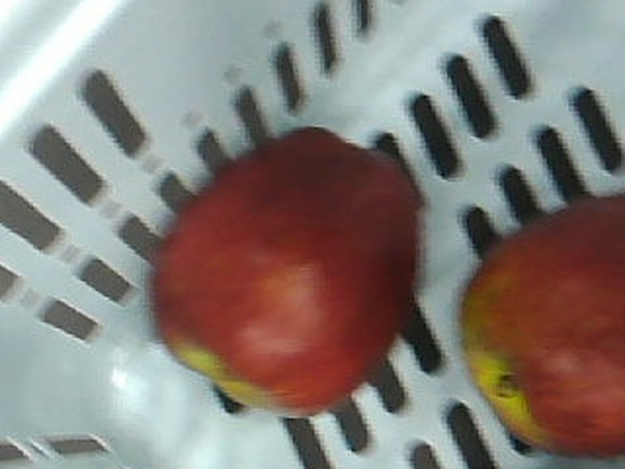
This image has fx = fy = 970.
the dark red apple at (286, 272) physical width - 6.8 centimeters
